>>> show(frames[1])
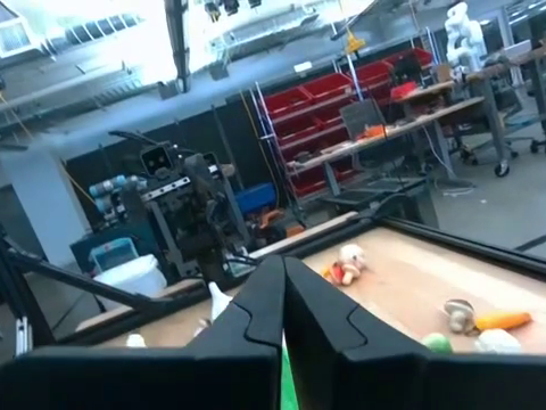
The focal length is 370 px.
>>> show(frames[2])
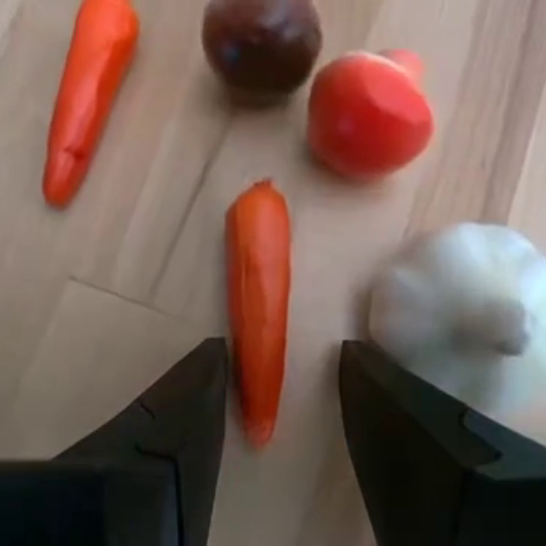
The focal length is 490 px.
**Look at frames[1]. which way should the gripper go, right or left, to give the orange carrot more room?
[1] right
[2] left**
2

